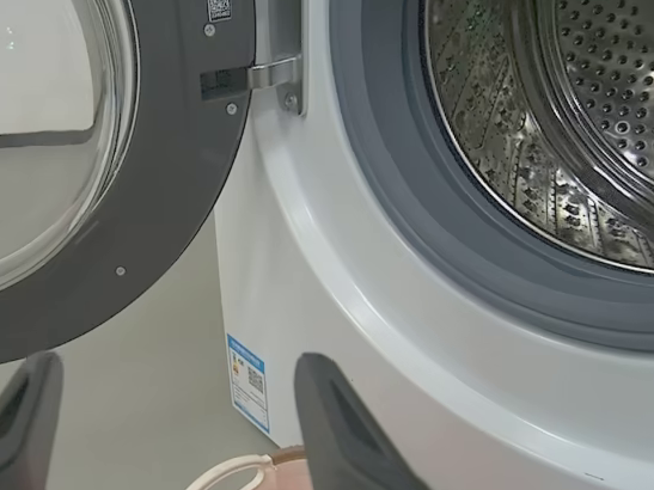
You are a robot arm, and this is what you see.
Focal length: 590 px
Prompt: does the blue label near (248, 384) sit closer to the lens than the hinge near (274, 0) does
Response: No.

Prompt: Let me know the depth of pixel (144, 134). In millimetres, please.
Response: 376 mm.

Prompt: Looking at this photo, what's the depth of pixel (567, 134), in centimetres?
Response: 65.0 cm.

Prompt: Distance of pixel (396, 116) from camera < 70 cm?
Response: Yes.

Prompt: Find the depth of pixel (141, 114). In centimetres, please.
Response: 36.8 cm.

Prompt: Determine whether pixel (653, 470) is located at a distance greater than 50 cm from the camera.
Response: No.

